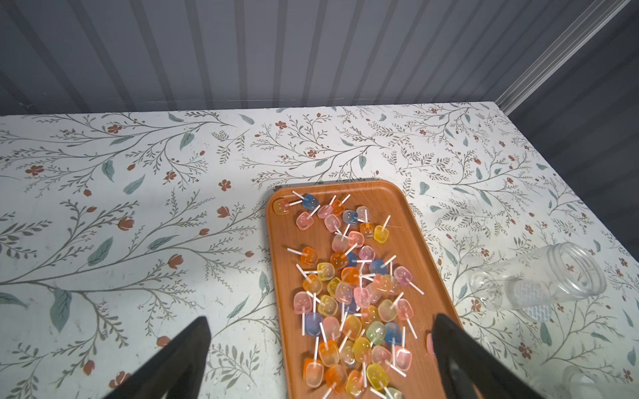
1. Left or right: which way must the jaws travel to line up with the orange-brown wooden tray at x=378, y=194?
right
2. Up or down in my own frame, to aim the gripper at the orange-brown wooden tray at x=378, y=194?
down
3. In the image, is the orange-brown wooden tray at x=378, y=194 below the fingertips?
no
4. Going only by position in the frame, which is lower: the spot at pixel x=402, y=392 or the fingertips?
the spot at pixel x=402, y=392
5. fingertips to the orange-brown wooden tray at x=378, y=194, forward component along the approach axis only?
10.4 inches
